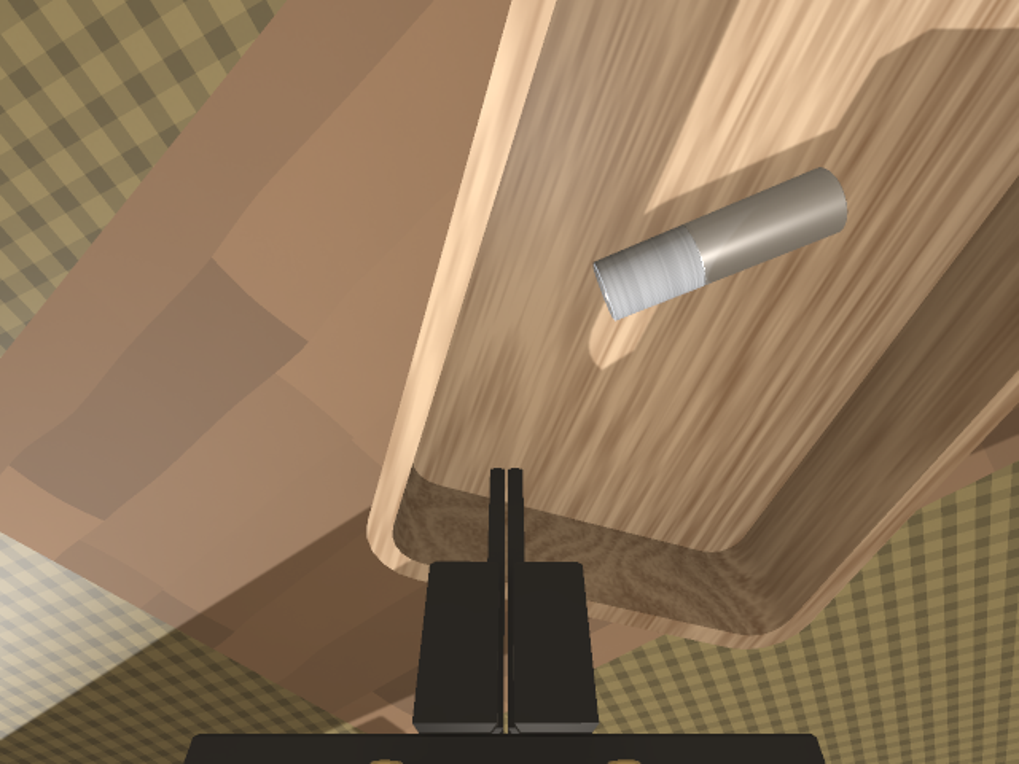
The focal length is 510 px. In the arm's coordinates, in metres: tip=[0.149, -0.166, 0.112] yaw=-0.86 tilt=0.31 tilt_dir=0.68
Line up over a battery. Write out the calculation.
Battery: at (723, 242)
Going straight down, the gripper lands at: (505, 440)
Gap right in the picture ≈ 0.044 m
Gap up in the picture ≈ 0.059 m
Picture right, in the arm's axes = (cos(yaw), sin(yaw)) = (cos(-0.86), sin(-0.86)) = (0.652, -0.758)
Picture up, in the arm's axes = (-sin(yaw), cos(yaw)) = (0.758, 0.652)
Move = gap right * picture right + gap up * picture up = 0.044 * (0.652, -0.758) + 0.059 * (0.758, 0.652) = (0.073, 0.005) m
New position = tip + move = (0.149, -0.166) + (0.073, 0.005) = (0.222, -0.161) m
Distance to move = sqrt(0.073^2 + 0.005^2) = 0.073 m
Lined up already (within 0.02 m)? 0.073 >= 0.02, so no
